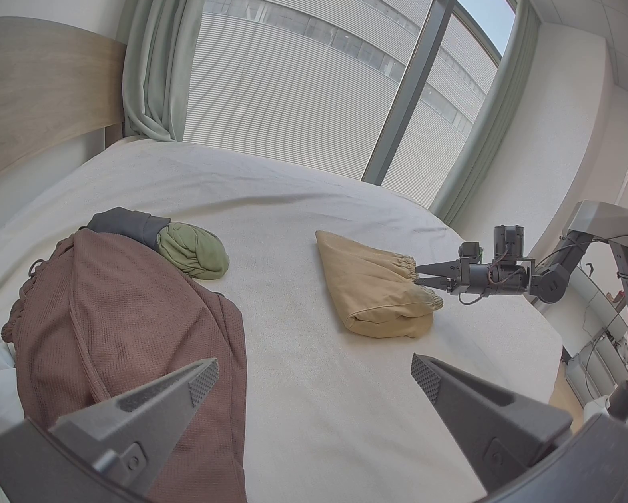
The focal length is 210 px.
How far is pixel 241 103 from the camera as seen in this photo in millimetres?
958

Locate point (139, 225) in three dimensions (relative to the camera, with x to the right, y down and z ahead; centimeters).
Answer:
(-27.6, -4.3, 26.5)

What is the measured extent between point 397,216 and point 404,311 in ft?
2.30

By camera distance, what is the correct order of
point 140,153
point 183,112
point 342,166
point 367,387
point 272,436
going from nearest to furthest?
point 272,436 < point 367,387 < point 140,153 < point 183,112 < point 342,166

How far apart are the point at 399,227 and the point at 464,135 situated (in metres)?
1.46

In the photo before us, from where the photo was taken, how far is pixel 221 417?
15.9 centimetres

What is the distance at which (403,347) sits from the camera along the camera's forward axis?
32.0 cm

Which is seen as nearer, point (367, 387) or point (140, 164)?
point (367, 387)

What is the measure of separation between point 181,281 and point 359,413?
28.8 cm

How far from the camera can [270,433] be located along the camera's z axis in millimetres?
169

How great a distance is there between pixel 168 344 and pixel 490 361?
0.59 m

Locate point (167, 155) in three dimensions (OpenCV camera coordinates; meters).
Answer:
(-0.583, -0.390, 0.675)

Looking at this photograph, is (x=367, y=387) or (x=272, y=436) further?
(x=367, y=387)

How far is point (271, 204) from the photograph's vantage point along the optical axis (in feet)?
1.90

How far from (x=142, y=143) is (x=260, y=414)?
1087 mm

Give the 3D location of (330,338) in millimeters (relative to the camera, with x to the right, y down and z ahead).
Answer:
(25, 130, 295)

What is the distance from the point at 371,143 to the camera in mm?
1375

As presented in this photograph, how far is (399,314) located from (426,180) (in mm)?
1664

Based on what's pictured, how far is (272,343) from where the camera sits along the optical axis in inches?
10.18

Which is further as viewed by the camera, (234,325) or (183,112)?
(183,112)

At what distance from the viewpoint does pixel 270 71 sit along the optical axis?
896 millimetres

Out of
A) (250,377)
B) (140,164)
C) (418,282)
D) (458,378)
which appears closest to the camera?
(458,378)

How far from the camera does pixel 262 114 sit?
103.5 centimetres
